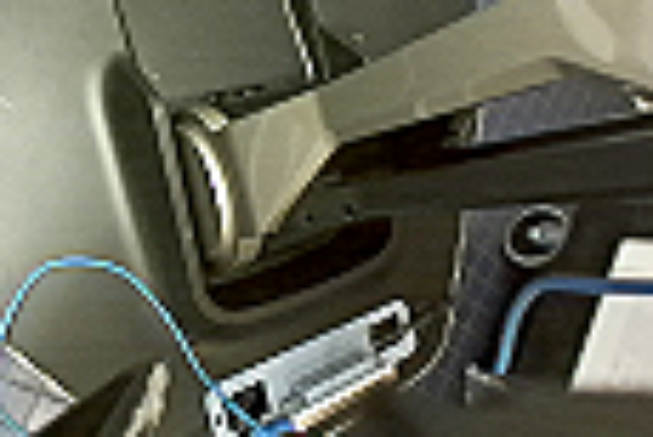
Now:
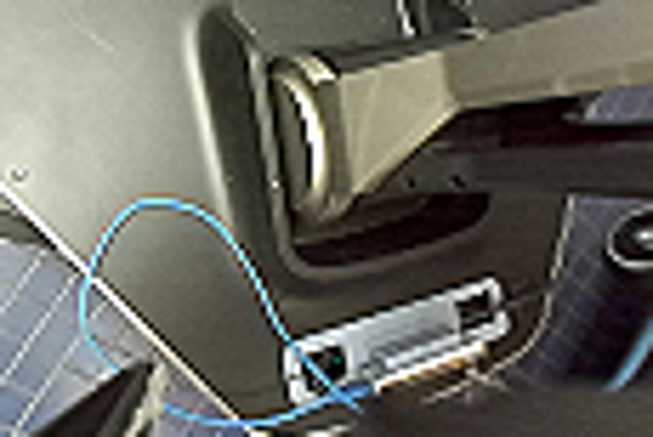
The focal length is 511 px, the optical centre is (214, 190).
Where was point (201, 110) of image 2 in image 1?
[109, 163]
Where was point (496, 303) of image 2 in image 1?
[404, 324]
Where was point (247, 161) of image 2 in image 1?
[157, 213]
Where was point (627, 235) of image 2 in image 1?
[520, 235]
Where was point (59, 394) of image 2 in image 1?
out of view
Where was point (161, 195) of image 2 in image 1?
[72, 253]
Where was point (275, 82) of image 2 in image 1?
[179, 133]
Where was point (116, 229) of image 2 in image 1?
[25, 294]
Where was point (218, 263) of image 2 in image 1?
[137, 318]
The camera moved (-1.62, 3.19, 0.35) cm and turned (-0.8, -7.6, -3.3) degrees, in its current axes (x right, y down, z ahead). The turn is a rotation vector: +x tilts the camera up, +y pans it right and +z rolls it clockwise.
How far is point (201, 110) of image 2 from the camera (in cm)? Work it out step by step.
In image 1: (109, 163)
Lens distortion: small
Corrected for the turn = (109, 163) rotated by (0.8, 7.6, 3.3) degrees = (180, 152)
Disparity in y = 152 − 110 = 42 px
Pixels from centre = 152 − 190 = -38 px
Depth = (focal length × move down − pixels from centre × move ahead) ÷ disparity = (511 × 3.19 − (-38) × 0.35) ÷ 42 = (1630.09 − (-13.3)) ÷ 42 = 1643.39 ÷ 42 = 39.1 cm
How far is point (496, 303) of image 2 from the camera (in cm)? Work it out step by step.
In image 1: (404, 324)
Lens distortion: small
Corrected for the turn = (404, 324) rotated by (0.8, 7.6, 3.3) degrees = (476, 338)
Disparity in y = 338 − 303 = 35 px
Pixels from centre = 338 − 190 = 148 px
Depth = (focal length × move down − pixels from centre × move ahead) ÷ disparity = (511 × 3.19 − 148 × 0.35) ÷ 35 = (1630.09 − 51.8) ÷ 35 = 1578.29 ÷ 35 = 45.1 cm
